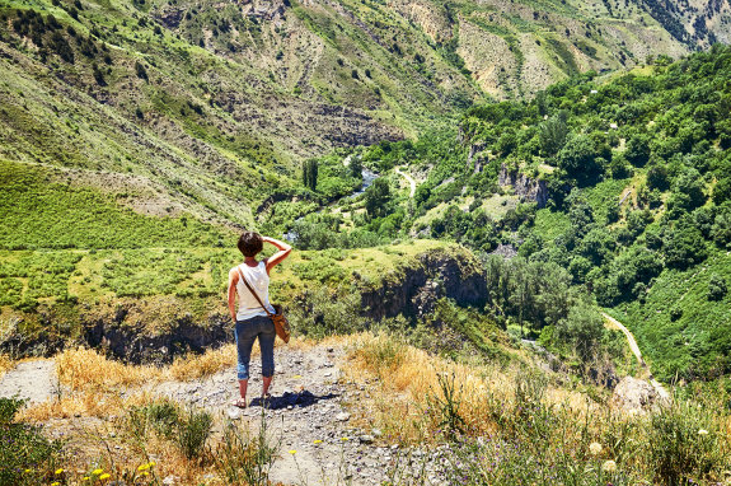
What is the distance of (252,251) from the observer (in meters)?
8.79

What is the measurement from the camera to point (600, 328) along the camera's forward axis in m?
70.0

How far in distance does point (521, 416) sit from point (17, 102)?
9585 centimetres

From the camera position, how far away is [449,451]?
7.00 m

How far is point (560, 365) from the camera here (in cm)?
5591

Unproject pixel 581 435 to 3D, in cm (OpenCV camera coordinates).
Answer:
(297, 264, 664)

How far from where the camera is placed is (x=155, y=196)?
7106 centimetres

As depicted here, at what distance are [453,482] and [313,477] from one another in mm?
1825

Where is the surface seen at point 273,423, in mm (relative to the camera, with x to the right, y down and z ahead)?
(-1575, 3101, 8444)

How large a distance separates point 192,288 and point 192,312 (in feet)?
9.54

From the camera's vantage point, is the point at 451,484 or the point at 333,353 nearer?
the point at 451,484

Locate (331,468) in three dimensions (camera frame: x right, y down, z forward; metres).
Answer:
(-0.47, 3.13, 6.79)

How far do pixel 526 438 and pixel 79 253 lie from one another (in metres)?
45.3

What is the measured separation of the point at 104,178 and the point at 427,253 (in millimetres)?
47156

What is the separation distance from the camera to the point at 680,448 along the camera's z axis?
234 inches

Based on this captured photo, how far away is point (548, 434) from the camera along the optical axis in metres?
6.40

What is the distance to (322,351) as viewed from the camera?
1266 cm

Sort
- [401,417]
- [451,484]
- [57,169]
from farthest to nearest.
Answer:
[57,169] → [401,417] → [451,484]

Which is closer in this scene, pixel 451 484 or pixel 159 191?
pixel 451 484

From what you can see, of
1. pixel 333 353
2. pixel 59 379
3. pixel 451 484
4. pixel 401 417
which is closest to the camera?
pixel 451 484

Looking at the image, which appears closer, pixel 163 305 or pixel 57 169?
pixel 163 305

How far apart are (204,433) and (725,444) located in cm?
686

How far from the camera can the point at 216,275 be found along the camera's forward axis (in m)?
41.1
